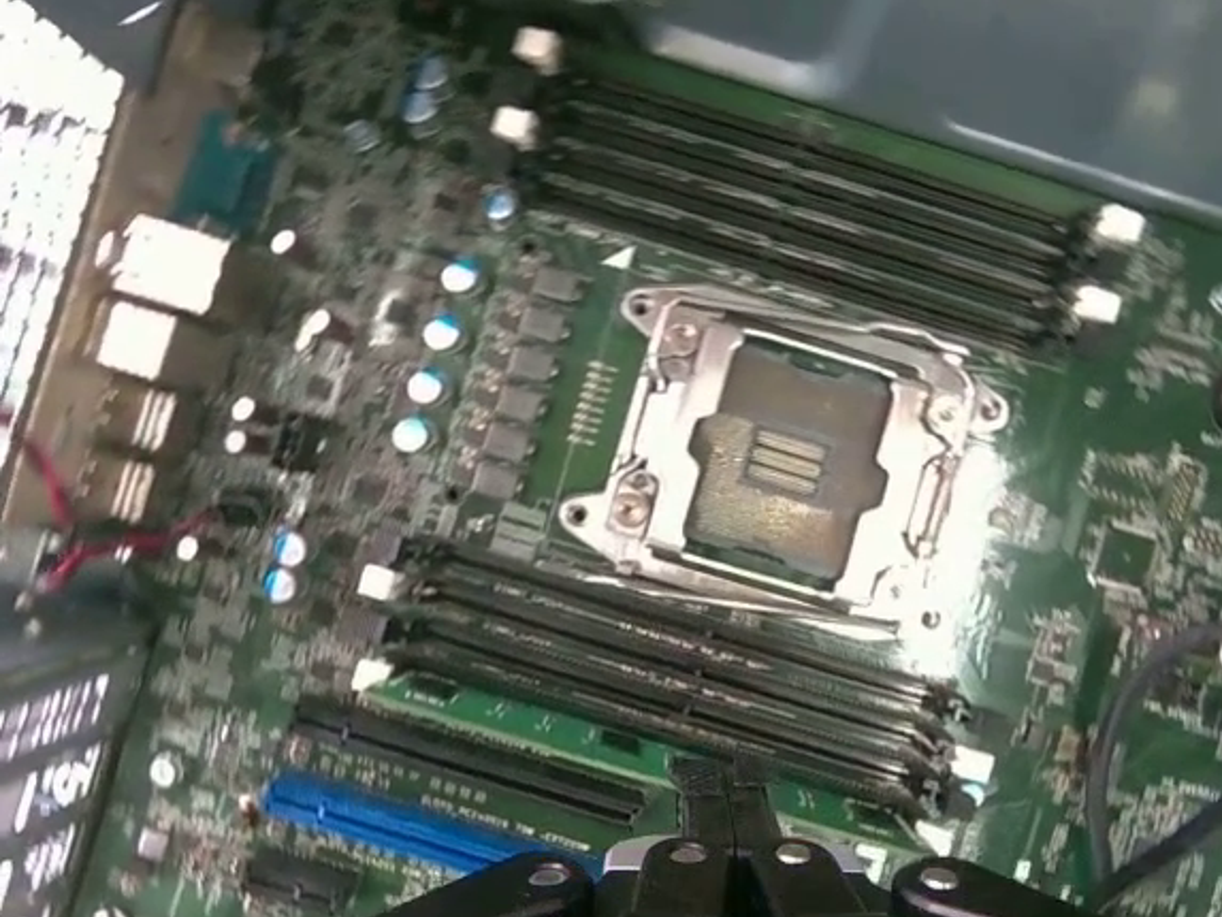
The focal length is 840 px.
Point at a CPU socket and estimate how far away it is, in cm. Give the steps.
Location: (794, 442)
Endpoints: (629, 414), (948, 501)
Span in pixels = √((948 − 629)² + (501 − 414)²) = 331 px
Real span ≈ 8.4 cm
Depth = focal length × real span ÷ span in pixels = 840 × 8.4 ÷ 331 = 21.3 cm
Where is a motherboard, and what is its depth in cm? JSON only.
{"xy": [666, 410], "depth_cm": 20.9}
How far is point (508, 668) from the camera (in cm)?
21.3
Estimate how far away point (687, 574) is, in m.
0.21
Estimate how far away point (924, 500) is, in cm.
21.3
